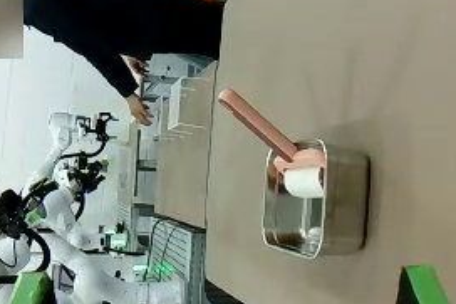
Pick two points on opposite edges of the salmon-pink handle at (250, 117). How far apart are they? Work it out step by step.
Physical size ≈ 10.7 cm
Endpoints: (221, 92), (293, 155)
Size in pixels = √((293 - 221)² + (155 - 92)²) = 96 px
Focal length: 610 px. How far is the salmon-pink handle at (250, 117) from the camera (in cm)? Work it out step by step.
Distance from the camera = focal length · physical size / size in pixels = 610 · 10.7 / 96 = 68.0 cm
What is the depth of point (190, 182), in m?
2.228
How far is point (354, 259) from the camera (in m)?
0.643
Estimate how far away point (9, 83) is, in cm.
481.8
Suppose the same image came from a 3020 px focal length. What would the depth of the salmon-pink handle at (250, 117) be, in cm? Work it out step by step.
Distance from the camera = focal length · physical size / size in pixels = 3020 · 10.7 / 96 = 336.6 cm
